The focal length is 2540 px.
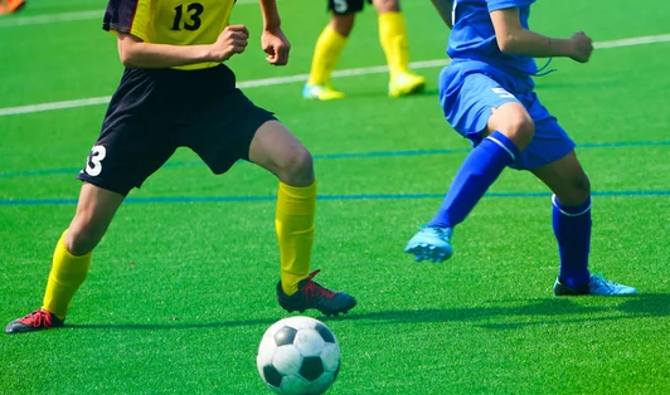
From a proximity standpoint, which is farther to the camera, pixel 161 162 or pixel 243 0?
pixel 243 0

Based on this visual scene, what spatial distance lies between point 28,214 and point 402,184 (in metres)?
2.40

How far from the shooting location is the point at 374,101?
73.9 ft

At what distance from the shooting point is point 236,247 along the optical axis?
13581 millimetres

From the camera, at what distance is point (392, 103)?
2212 cm

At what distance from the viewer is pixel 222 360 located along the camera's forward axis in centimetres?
989

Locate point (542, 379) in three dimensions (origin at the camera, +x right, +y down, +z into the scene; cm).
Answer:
(73, 64, 898)

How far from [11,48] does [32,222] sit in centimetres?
1704

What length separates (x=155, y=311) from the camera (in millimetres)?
11443

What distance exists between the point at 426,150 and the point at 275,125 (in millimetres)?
7567

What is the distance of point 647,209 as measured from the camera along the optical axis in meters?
13.9

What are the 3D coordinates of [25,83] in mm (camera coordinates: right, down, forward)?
(-3224, -1189, 26444)

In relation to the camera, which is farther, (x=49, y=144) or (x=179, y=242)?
(x=49, y=144)

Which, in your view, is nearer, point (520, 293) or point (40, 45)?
point (520, 293)

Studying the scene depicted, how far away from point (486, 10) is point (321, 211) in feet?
15.6

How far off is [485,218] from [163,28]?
4075 mm

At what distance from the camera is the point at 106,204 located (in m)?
10.7

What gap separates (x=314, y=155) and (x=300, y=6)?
18.2 m

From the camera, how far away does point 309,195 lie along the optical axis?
35.2 feet

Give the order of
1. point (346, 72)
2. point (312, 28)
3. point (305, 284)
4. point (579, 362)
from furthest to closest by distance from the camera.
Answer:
1. point (312, 28)
2. point (346, 72)
3. point (305, 284)
4. point (579, 362)

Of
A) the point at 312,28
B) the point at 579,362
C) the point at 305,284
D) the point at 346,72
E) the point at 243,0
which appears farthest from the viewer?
the point at 243,0

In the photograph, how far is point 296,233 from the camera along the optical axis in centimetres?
1088

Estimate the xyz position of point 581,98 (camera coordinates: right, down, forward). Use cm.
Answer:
(204, -82, 2104)
